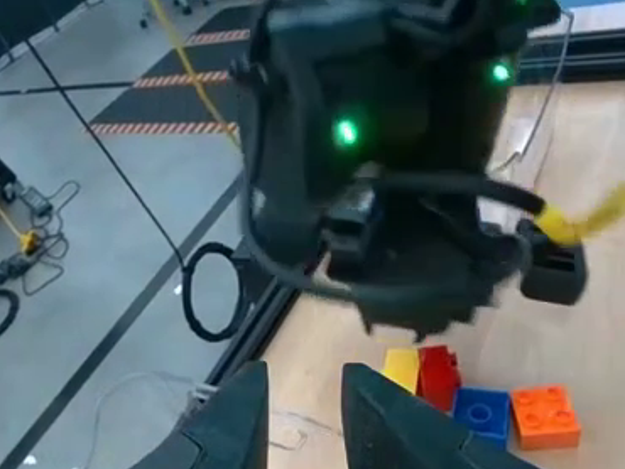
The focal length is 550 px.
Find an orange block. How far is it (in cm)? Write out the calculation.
Location: (544, 415)
Opposite edges: (542, 386), (550, 448)
Apparent size = sqrt((550 - 542)^2 + (448 - 386)^2) = 63 px
Real size ≈ 3.6 cm
Distance = focal length * real size / apparent size = 550 * 3.6 / 63 = 31.4 cm
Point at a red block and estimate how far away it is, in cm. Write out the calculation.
Location: (440, 373)
Opposite edges: (420, 378), (460, 380)
Apparent size = sqrt((460 - 420)^2 + (380 - 378)^2) = 40 px
Real size ≈ 2.5 cm
Distance = focal length * real size / apparent size = 550 * 2.5 / 40 = 34.4 cm
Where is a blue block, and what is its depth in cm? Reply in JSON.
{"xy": [480, 405], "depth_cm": 33.6}
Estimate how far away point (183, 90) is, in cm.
313.9
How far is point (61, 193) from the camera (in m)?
2.746
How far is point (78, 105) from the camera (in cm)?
353.6
